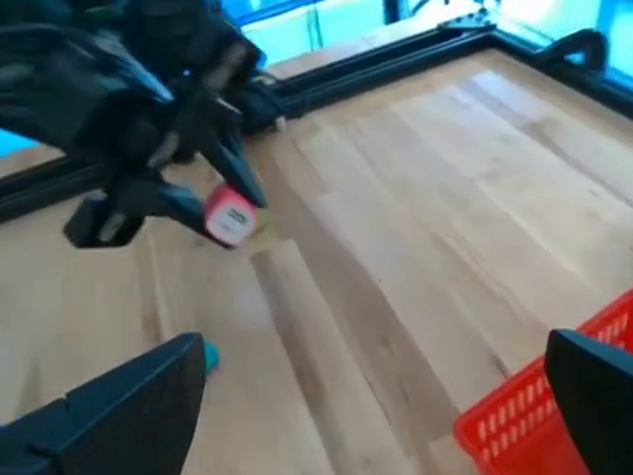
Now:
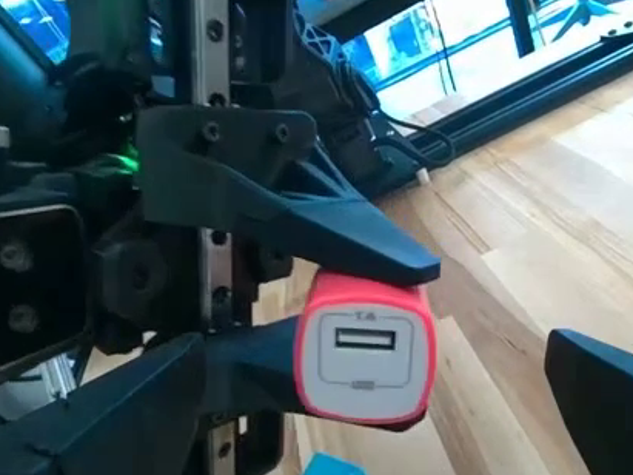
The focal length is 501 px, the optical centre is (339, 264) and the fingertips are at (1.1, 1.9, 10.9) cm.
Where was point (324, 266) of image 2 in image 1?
[226, 182]
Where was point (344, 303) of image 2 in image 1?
[233, 202]
